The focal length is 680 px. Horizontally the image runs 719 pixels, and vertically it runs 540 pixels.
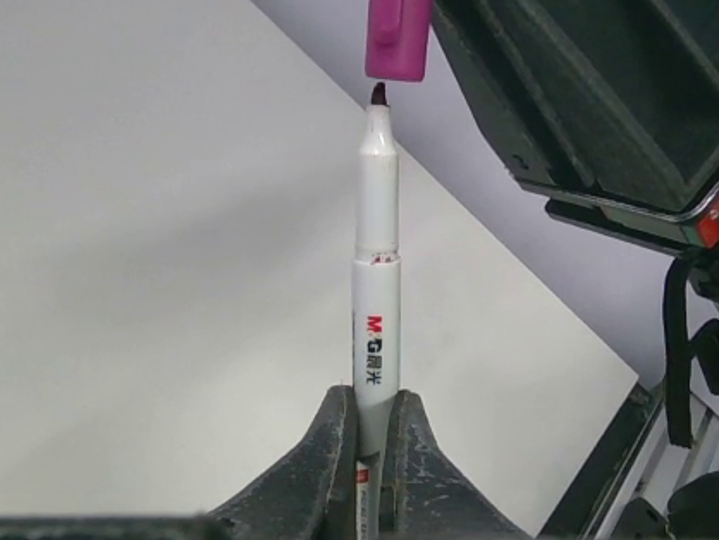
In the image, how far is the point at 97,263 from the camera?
0.43 m

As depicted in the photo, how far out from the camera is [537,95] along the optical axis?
13.3 cm

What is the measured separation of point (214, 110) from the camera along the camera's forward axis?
59.4cm

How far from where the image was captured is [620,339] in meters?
0.66

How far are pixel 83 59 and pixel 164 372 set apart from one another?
29.4 cm

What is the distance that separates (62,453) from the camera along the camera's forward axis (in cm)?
34.0

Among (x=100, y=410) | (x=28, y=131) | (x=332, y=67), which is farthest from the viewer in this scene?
(x=332, y=67)

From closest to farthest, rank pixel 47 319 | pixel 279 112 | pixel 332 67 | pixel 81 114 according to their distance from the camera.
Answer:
pixel 47 319 → pixel 81 114 → pixel 279 112 → pixel 332 67

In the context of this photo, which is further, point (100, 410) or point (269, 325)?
point (269, 325)

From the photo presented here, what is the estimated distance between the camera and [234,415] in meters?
0.40

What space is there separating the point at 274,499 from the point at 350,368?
38.1 cm

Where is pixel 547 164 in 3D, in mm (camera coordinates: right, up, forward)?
(43, 24, 154)

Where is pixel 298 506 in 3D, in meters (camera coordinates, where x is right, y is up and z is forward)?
(-0.008, -0.030, 0.084)

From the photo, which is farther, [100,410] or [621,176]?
[100,410]

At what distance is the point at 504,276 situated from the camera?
2.080 ft

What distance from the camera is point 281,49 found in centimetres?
72.0

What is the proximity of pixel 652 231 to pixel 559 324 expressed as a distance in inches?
19.52

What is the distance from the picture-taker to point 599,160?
13.8 cm

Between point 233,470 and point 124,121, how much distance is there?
0.962 ft

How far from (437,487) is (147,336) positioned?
0.35m

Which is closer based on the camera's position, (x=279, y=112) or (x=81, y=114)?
(x=81, y=114)

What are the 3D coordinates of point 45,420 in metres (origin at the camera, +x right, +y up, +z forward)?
(-0.160, -0.077, 0.348)

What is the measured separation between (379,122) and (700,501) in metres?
0.33
